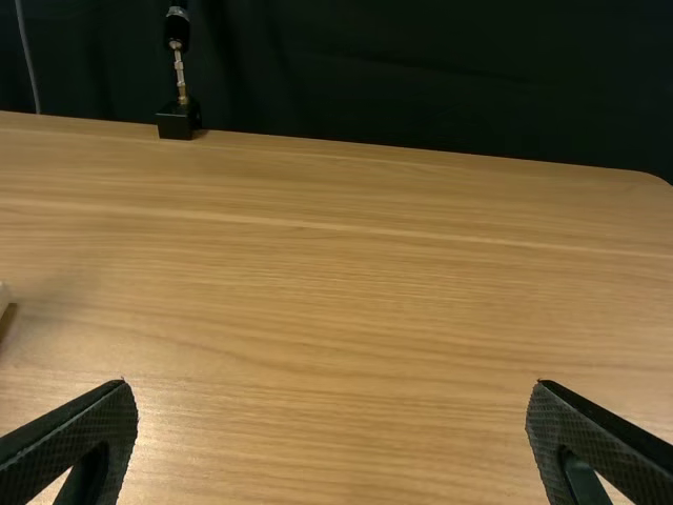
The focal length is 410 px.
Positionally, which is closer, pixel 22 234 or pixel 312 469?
pixel 312 469

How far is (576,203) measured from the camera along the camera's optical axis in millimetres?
502

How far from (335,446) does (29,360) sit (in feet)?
0.674

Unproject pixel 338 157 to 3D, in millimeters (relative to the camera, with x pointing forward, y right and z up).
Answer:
(557, 11, 132)

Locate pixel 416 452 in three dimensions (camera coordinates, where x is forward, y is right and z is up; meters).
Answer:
(0.234, 0.050, -0.114)

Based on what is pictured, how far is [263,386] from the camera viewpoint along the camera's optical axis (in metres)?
0.261

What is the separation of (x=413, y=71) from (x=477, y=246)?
14.09 inches

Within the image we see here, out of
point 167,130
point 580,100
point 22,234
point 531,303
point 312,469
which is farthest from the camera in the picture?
point 580,100

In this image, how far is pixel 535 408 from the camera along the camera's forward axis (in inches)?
3.58

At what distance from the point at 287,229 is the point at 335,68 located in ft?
1.202

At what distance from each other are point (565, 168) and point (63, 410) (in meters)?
0.662

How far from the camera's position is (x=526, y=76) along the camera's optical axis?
2.015ft

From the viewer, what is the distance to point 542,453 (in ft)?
0.289

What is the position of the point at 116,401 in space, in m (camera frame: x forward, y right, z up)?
(0.087, -0.046, -0.032)

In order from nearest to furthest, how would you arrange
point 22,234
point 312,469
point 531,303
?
point 312,469, point 531,303, point 22,234

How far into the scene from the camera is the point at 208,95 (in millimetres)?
697

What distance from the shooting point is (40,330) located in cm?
28.3

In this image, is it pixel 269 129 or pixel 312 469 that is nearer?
pixel 312 469

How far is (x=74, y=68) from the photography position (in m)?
0.690

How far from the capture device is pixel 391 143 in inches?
27.57

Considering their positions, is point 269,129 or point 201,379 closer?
point 201,379

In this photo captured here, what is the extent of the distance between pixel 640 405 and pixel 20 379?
1.321ft

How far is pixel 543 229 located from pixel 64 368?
0.455 meters
